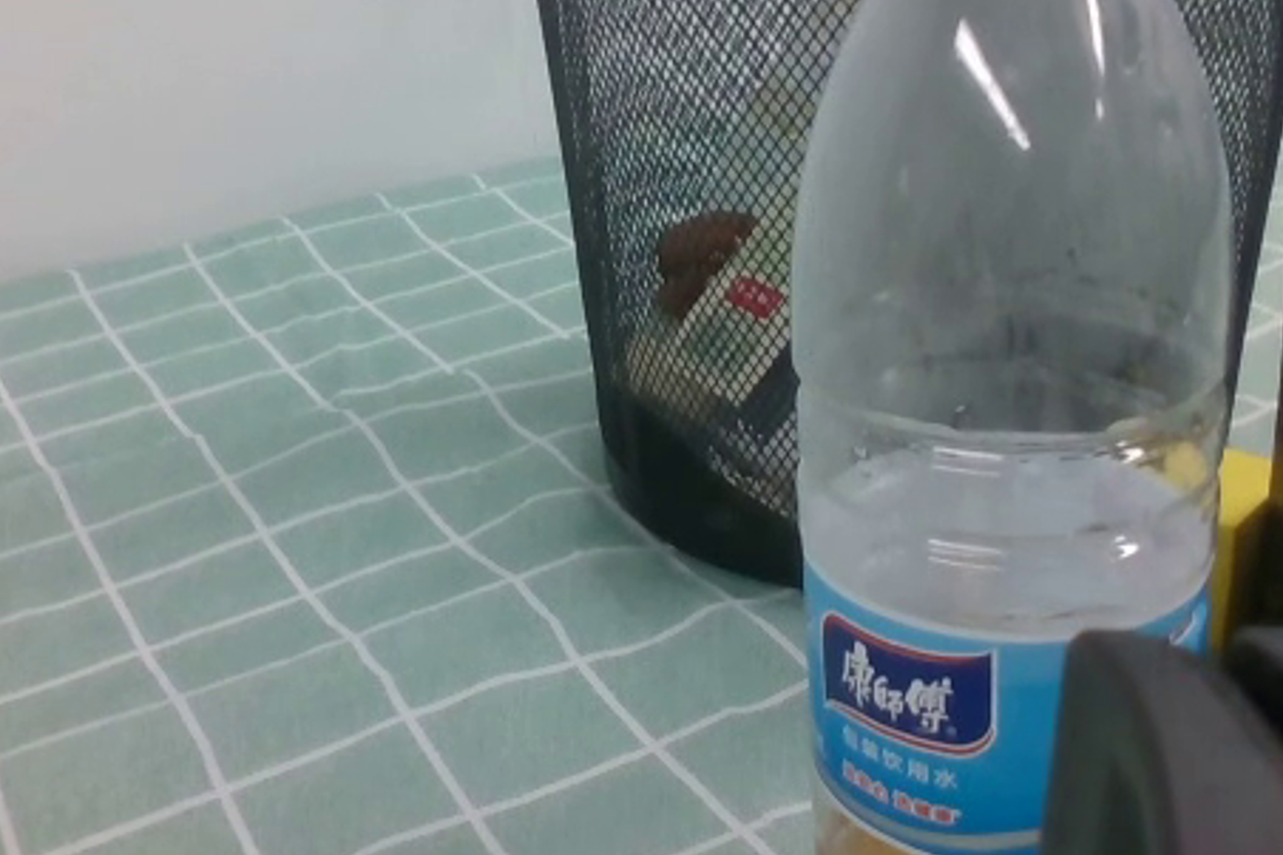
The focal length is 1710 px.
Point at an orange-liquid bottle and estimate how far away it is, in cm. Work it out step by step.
Location: (1014, 543)
Edge pixels: (799, 397), (1227, 397)
Apparent size = 1227 - 799 = 428 px
Actual size ~ 6.1 cm
Distance from the camera = focal length * actual size / apparent size = 1710 * 6.1 / 428 = 24.4 cm
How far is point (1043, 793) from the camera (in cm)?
26.2
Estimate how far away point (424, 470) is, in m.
0.54
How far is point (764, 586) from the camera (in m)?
0.46
